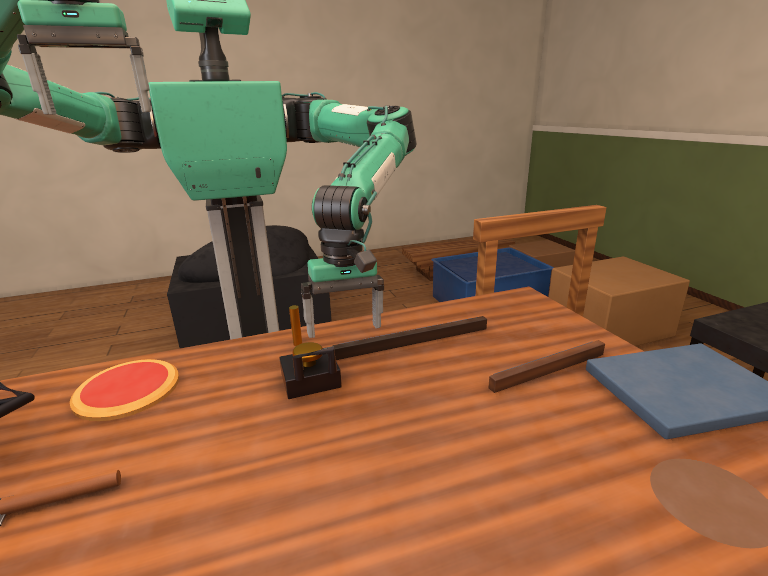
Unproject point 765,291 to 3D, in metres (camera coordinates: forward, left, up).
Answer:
(2.585, -2.254, -0.021)

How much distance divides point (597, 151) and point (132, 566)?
3967 millimetres

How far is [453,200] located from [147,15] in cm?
281.1

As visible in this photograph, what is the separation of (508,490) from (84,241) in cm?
372.6

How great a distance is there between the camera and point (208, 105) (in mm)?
1121

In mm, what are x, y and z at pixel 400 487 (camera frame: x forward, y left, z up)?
(601, -23, -274)

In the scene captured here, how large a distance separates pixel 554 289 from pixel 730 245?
118.7 cm

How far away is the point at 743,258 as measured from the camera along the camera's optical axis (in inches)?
105.15

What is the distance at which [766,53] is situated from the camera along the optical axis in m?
2.417

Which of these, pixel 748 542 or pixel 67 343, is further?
pixel 67 343

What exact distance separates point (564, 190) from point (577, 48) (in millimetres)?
1160

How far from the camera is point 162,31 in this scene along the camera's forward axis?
303.5cm

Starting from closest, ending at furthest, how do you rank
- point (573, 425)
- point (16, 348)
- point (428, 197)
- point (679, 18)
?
1. point (573, 425)
2. point (16, 348)
3. point (679, 18)
4. point (428, 197)

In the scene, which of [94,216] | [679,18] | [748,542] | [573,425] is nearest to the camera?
[748,542]

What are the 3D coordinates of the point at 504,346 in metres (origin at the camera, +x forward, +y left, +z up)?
(0.940, -0.259, -0.126)

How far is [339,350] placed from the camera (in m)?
0.897

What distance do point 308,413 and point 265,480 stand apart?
149 millimetres

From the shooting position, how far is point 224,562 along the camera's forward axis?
50.7cm

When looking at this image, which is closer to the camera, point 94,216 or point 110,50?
point 110,50

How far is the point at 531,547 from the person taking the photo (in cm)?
51.5

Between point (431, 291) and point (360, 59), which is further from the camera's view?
point (360, 59)

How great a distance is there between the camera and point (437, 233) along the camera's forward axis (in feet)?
14.238

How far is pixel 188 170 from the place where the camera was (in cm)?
116.1
